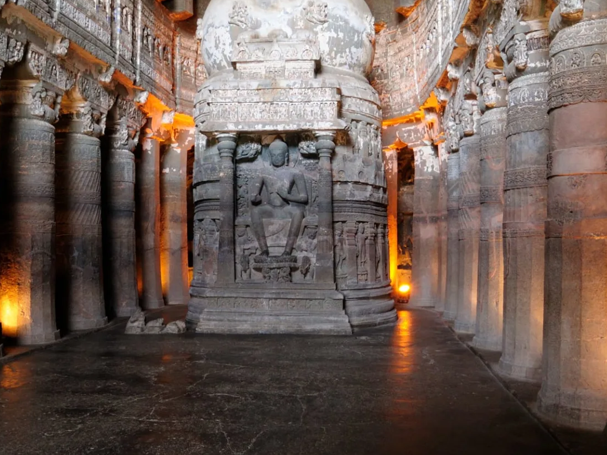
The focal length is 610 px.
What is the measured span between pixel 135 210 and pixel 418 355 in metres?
7.54

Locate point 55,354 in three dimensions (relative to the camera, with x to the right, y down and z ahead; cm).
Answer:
(-344, 176, 830)

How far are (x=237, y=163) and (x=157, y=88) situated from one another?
354 cm

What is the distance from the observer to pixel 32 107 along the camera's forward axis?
9028 mm

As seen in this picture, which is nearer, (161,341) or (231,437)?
(231,437)

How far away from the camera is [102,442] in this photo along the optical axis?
4.75 metres

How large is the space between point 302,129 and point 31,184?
14.7 feet

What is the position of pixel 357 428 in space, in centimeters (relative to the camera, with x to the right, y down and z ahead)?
(45, 168, 511)

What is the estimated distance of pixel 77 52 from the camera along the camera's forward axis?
10003mm

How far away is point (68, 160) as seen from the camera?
10.6 m

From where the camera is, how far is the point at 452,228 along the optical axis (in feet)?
37.7

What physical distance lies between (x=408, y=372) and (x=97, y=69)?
7.76 metres

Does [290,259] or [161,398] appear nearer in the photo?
[161,398]

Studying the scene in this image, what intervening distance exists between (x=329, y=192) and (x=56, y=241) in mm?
4892

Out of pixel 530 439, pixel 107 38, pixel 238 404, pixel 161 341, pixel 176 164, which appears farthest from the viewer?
pixel 176 164

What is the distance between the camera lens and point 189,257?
21.2 m

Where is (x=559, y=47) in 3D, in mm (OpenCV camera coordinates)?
(2168, -1530, 5240)

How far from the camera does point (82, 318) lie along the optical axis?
10.6 m

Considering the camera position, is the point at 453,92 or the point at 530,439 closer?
the point at 530,439

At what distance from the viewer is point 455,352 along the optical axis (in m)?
8.37

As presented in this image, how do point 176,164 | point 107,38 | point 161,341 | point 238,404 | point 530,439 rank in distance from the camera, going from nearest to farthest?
point 530,439 → point 238,404 → point 161,341 → point 107,38 → point 176,164

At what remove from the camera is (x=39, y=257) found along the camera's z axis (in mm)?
9058

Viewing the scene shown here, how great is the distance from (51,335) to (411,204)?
11929mm
